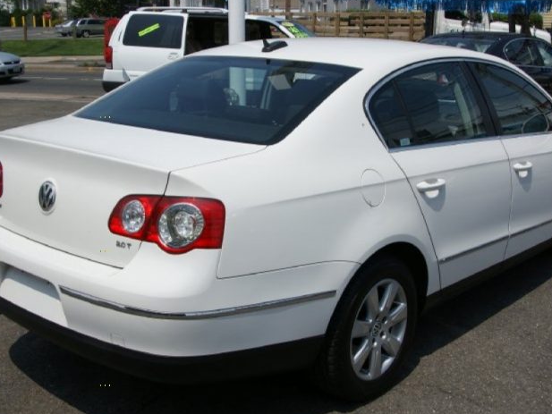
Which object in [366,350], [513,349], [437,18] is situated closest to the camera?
[366,350]

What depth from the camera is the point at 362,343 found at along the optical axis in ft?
11.4

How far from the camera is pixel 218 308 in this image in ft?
9.26

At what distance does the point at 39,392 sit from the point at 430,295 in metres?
2.03

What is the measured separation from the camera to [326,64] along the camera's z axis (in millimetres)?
3828

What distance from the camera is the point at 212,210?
9.26 feet

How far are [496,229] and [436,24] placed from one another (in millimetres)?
25487

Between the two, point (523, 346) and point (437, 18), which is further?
point (437, 18)

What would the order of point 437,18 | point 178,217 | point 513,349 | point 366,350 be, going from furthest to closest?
point 437,18 → point 513,349 → point 366,350 → point 178,217

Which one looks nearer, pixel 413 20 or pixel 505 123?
pixel 505 123

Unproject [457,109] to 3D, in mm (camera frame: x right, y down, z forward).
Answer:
(1030, -553, 4186)

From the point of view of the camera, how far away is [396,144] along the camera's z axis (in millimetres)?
3645

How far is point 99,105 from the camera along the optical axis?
13.3 feet

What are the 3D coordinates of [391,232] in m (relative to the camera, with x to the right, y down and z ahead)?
(0.53, 0.12, 3.41)

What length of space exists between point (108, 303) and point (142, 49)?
456 inches

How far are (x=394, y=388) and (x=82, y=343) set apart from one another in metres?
1.60

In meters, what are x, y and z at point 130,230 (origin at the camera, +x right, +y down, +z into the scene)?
(-0.57, 0.09, 2.91)

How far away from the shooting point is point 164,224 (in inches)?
112

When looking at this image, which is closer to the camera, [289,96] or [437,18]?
[289,96]

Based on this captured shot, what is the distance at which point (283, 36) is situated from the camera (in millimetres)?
16977

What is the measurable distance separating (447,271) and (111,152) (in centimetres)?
189

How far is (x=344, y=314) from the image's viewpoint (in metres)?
3.25

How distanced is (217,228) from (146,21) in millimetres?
11887
